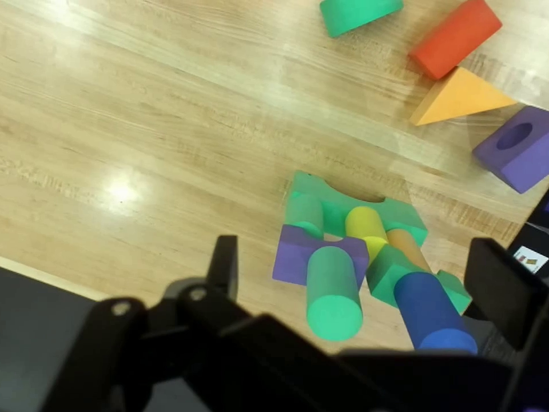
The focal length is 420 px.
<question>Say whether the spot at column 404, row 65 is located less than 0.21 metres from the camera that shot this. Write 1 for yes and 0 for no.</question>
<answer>0</answer>
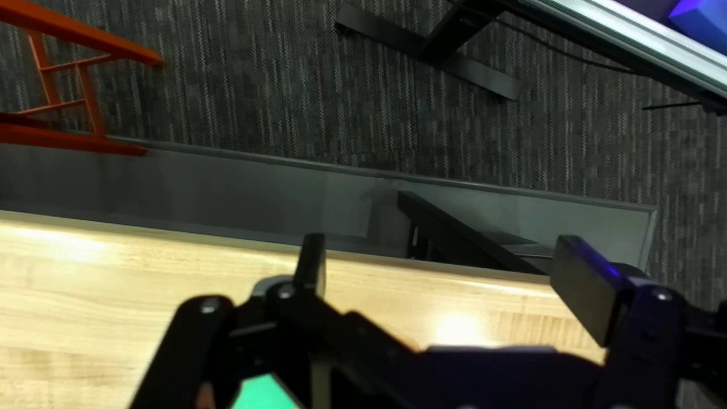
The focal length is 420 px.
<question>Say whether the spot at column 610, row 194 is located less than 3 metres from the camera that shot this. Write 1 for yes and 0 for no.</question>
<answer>1</answer>
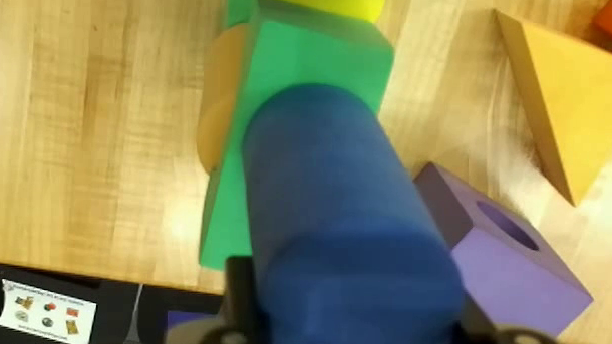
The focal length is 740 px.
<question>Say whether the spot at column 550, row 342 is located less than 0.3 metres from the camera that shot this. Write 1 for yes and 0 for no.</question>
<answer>1</answer>
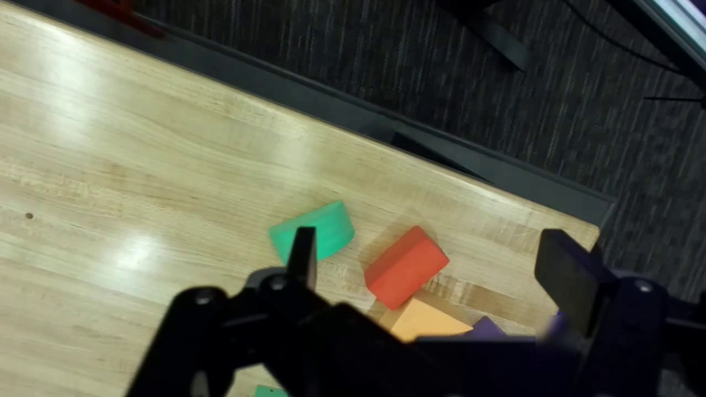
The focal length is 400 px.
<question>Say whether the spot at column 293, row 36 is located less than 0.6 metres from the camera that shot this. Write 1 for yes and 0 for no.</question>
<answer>0</answer>
